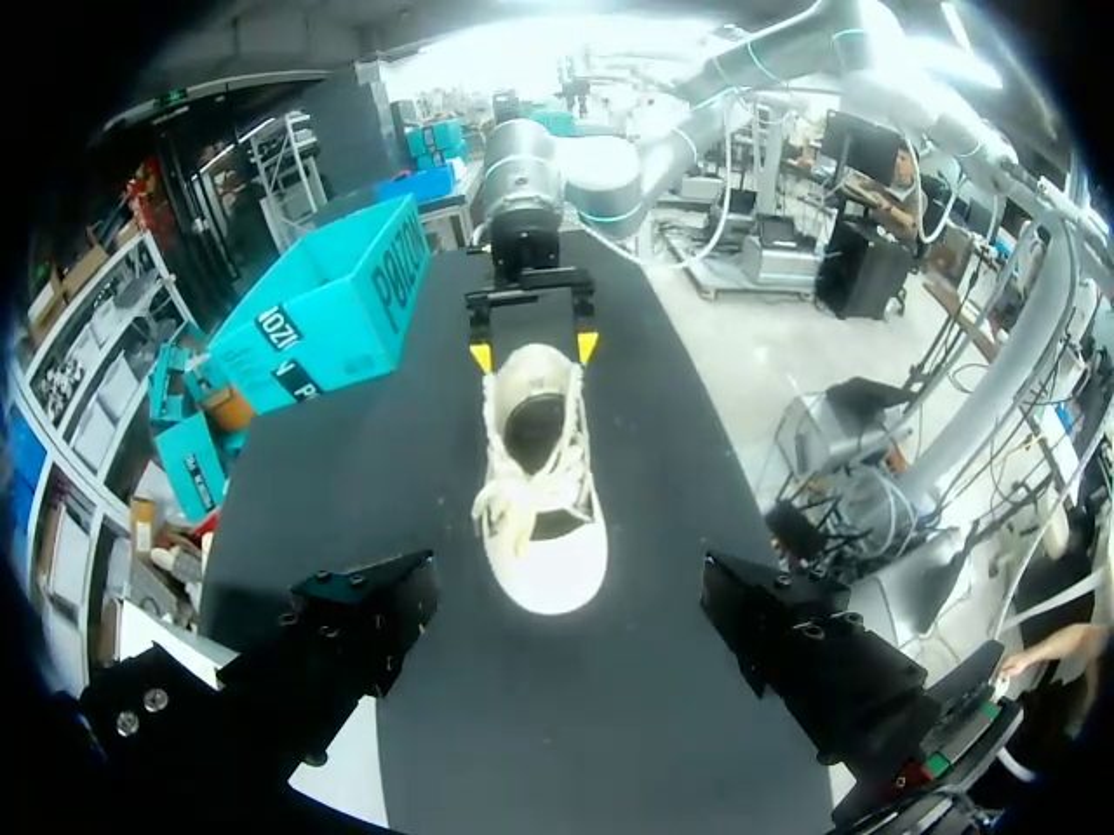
Please provide the camera-relative position of the shoe as an (x, y, z) triple in mm, using the convention x right, y down, z forward.

[-23, 58, 251]

What are the coordinates, in mm, of the shoebox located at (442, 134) in a camera-centered frame with axes x right, y down, z forward?

[-645, -1520, 1363]

